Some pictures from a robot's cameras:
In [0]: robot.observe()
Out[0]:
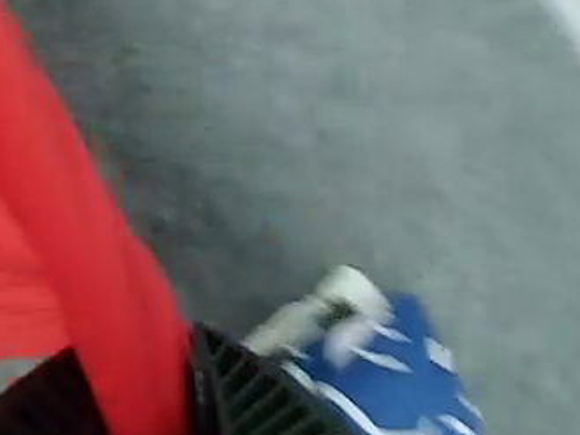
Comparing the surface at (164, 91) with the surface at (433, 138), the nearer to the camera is the surface at (164, 91).
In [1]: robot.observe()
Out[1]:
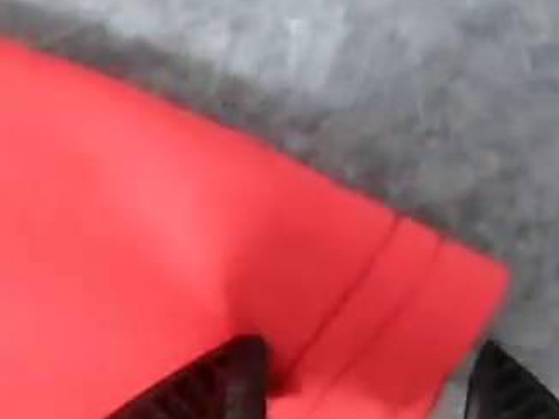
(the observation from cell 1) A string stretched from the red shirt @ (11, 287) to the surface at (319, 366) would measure 4.7 centimeters.
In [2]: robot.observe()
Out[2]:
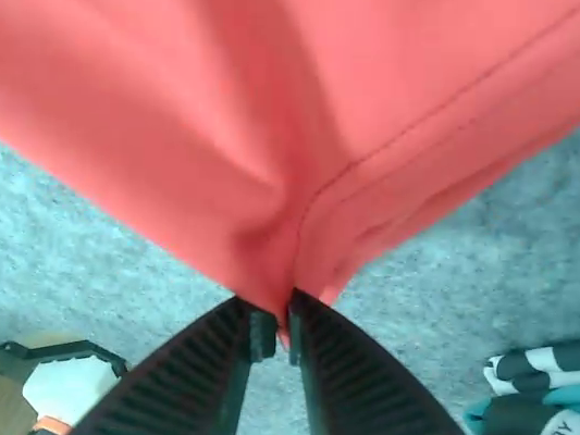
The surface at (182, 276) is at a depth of 18.1 centimeters.
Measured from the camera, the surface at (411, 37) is 9.5 centimeters away.
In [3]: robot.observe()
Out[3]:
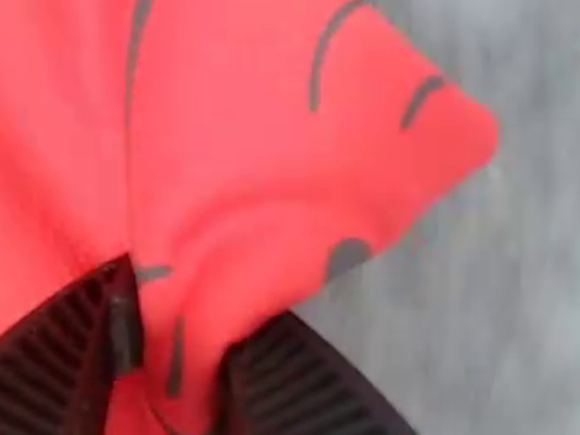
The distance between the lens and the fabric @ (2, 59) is 12.7 centimeters.
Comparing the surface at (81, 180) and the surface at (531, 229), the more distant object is the surface at (531, 229).
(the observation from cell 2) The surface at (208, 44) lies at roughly 10.9 centimeters from the camera.
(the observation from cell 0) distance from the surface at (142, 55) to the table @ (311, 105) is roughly 8.9 centimeters
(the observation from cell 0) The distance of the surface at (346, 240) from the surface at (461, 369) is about 10.0 centimeters.
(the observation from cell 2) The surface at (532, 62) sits 9.2 centimeters from the camera.
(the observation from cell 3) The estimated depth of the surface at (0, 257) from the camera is 13.7 centimeters.
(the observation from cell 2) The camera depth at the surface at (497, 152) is 10.4 centimeters.
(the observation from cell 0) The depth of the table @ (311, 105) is 38.1 centimeters.
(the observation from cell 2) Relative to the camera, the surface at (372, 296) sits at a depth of 16.0 centimeters.
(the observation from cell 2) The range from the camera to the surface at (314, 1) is 9.6 centimeters.
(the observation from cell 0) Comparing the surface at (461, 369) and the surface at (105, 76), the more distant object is the surface at (461, 369).
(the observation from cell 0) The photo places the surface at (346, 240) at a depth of 38.8 centimeters.
